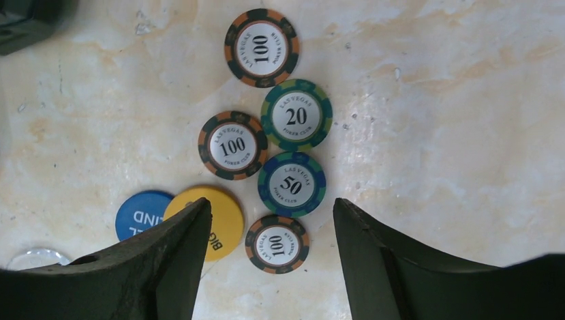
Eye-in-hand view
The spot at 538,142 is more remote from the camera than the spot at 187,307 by 57 mm.
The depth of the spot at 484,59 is 157 mm.
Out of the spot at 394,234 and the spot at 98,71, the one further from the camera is the spot at 98,71.
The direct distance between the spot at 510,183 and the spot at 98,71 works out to 245 mm.
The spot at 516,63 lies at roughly 157 mm from the camera.
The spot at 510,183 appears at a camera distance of 171 mm.
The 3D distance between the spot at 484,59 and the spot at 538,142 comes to 59 mm.
